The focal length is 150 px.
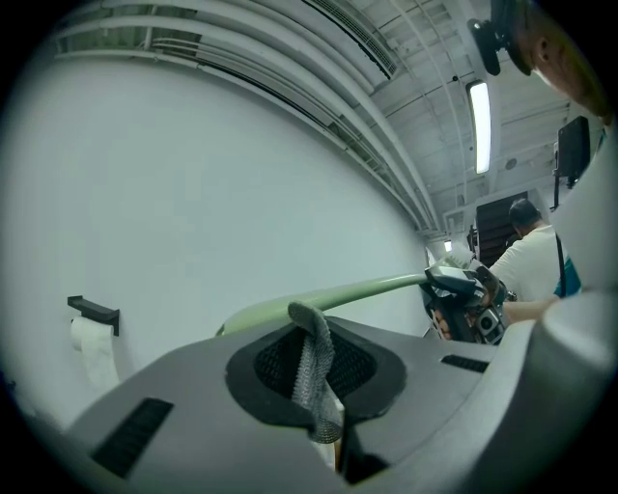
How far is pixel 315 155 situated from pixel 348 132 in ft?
1.585

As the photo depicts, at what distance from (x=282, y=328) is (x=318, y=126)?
1293 millimetres

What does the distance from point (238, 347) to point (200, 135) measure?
2.788 ft

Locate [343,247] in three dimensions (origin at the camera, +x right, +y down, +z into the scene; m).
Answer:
(0.237, 0.012, 0.941)

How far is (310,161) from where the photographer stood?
914mm

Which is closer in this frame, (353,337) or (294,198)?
(353,337)

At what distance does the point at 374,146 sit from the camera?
1.070m

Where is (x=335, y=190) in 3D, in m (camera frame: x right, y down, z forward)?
(0.207, -0.404, 1.016)

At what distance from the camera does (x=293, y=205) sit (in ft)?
2.461

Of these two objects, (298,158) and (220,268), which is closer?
(220,268)

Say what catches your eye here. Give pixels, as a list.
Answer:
- grey mesh cloth (315,368)
- handle (337,293)

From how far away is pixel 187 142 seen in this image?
453 millimetres

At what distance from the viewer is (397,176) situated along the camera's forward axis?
1.348 meters

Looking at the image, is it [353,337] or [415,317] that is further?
[415,317]

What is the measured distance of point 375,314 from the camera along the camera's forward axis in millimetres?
1006

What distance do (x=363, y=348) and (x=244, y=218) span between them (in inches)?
24.27

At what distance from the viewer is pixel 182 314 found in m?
0.372

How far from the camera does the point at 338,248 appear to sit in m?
0.909
